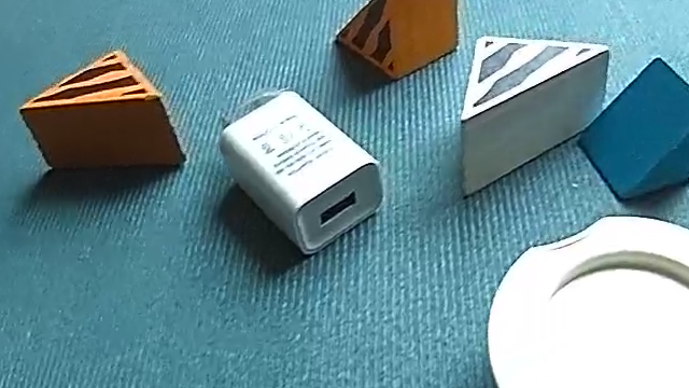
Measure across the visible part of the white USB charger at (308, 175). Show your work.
Real size ≈ 4.9 cm
Endpoints: (247, 109), (358, 228)
Size in pixels = √((358 - 247)² + (228 - 109)²) = 163 px
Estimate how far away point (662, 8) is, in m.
0.259
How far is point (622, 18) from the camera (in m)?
0.253
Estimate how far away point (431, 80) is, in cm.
23.3
